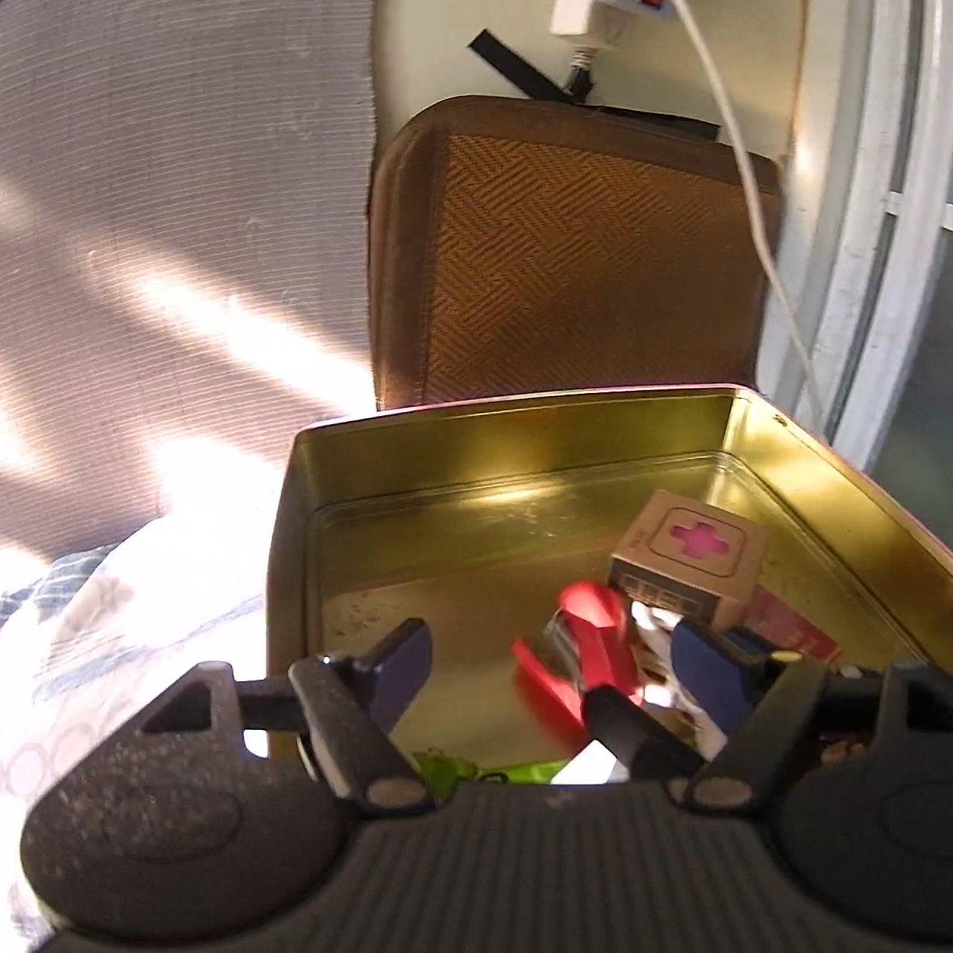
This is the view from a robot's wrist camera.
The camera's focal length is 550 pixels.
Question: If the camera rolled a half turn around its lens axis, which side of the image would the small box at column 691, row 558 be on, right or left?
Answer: Left

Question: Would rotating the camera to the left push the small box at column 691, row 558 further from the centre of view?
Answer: Yes

